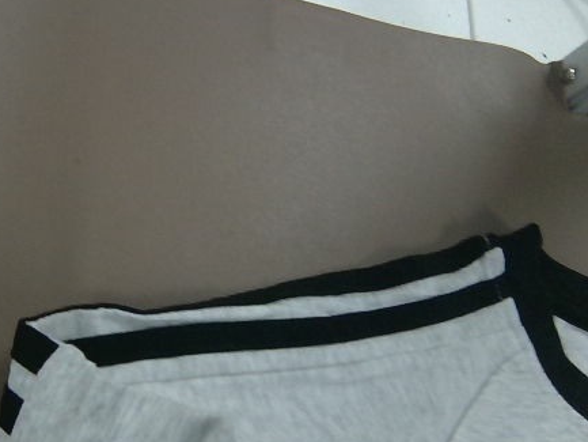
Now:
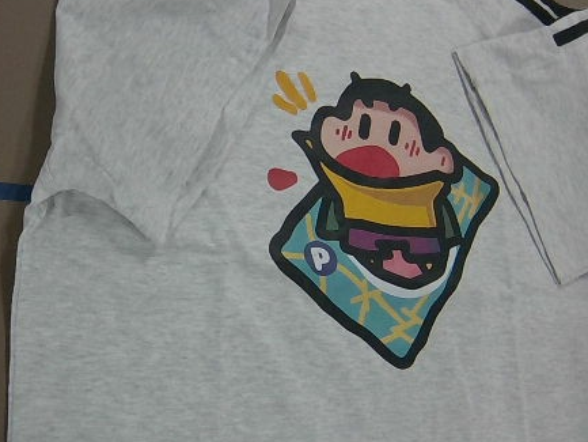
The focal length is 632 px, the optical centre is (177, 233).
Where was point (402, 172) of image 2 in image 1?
out of view
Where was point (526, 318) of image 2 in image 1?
out of view
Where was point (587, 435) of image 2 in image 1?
out of view
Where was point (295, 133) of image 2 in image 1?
out of view
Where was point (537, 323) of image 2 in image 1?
out of view
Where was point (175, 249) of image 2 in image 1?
out of view
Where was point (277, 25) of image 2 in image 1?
out of view
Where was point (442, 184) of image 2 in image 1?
out of view
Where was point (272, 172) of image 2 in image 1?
out of view
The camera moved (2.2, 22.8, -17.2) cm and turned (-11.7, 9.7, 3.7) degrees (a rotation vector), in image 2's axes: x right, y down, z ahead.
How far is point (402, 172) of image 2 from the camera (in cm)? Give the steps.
Same point in image 1: out of view, so can't triangulate
Depth ≈ 47.0 cm
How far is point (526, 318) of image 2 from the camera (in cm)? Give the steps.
Same point in image 1: out of view, so can't triangulate
Depth ≈ 49.0 cm
